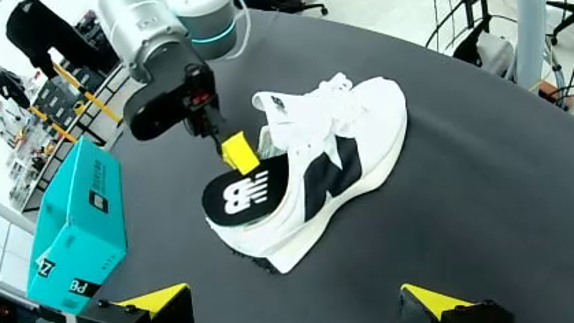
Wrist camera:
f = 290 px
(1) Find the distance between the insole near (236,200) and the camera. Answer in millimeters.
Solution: 288mm
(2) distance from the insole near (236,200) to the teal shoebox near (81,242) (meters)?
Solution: 0.414m
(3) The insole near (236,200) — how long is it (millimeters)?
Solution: 89mm
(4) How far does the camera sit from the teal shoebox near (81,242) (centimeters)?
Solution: 45.1cm
